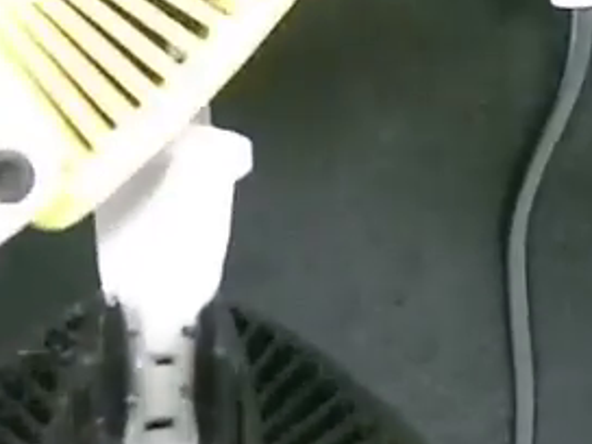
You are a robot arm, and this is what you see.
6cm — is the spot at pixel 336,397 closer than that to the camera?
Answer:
No
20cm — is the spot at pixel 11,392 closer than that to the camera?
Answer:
Yes
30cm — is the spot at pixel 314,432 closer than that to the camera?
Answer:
Yes
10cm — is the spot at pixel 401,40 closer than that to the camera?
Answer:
No
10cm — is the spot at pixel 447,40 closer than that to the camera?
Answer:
No
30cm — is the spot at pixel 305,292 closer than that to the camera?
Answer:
Yes
